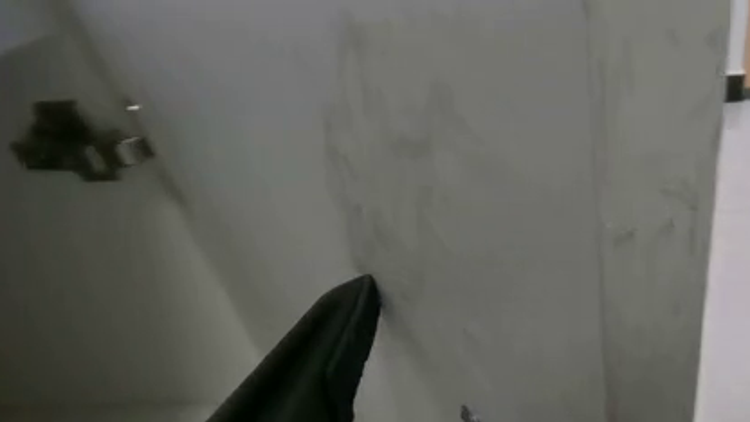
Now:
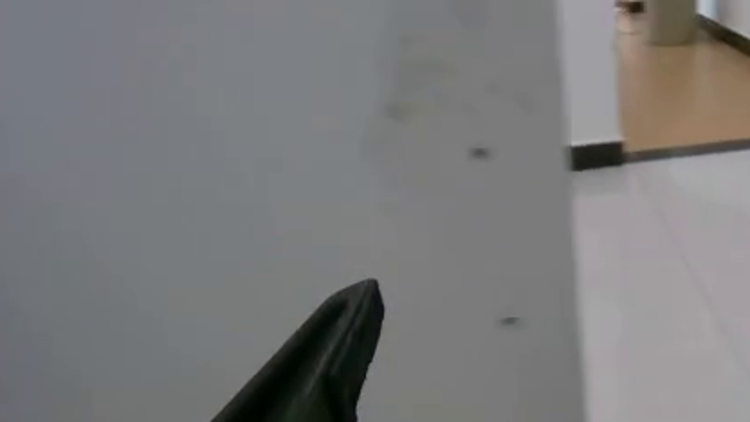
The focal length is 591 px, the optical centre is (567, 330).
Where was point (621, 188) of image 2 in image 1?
[741, 125]
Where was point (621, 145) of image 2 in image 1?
[743, 79]
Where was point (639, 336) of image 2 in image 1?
out of view
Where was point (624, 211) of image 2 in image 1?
[743, 149]
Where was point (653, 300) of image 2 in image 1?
out of view
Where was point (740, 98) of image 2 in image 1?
out of view
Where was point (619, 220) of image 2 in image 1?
[737, 158]
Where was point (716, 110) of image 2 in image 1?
out of view
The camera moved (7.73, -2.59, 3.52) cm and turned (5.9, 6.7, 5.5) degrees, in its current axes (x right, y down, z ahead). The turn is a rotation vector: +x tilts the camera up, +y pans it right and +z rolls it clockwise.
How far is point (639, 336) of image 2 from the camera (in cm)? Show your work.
In image 1: out of view, so can't triangulate
Depth by eye ≈ 113.1 cm
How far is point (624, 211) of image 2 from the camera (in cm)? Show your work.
In image 1: (743, 149)
Lens distortion: small
Corrected for the turn = (743, 149) rotated by (-5.9, -6.7, -5.5) degrees = (652, 206)
Shift in x = 652 - 624 = 28 px
Pixels from centre = 652 - 567 = 85 px
Depth = (focal length · move right - pixels from centre · move ahead) / shift = (591 · 7.73 - 85 · 3.52) / 28 = (4568.43 - 299.2) / 28 = 4269.23 / 28 = 152.5 cm
